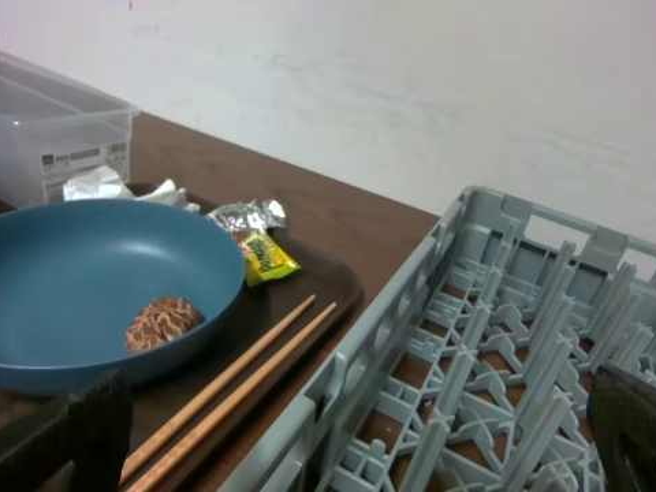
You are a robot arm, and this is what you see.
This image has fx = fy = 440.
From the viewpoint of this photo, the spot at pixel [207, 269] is 38.3 centimetres away.
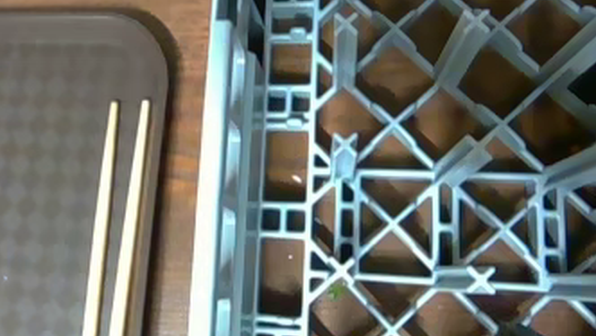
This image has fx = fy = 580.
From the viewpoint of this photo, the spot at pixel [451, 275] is 30.7 centimetres away.
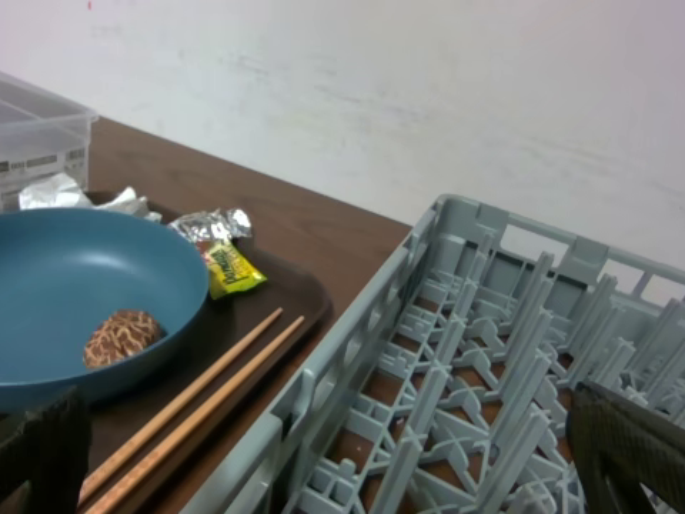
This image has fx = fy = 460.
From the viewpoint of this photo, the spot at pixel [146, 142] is 70.6 centimetres away.
